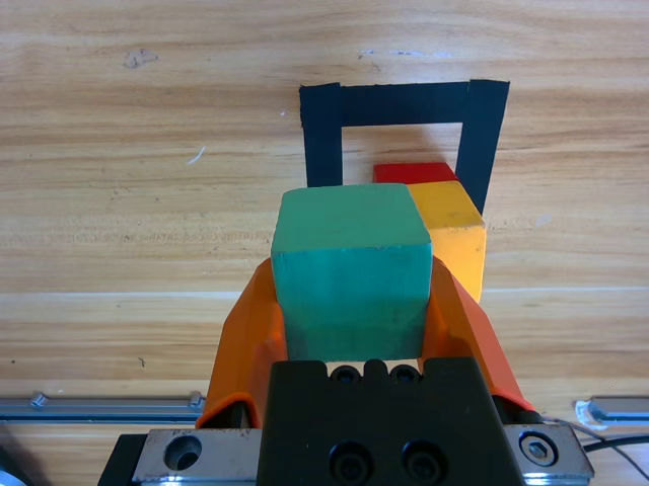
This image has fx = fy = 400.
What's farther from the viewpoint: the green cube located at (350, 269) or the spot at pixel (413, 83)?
The spot at pixel (413, 83)

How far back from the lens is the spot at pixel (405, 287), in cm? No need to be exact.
11 cm

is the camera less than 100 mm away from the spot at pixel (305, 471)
Yes

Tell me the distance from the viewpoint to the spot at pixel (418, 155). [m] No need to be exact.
0.21 m

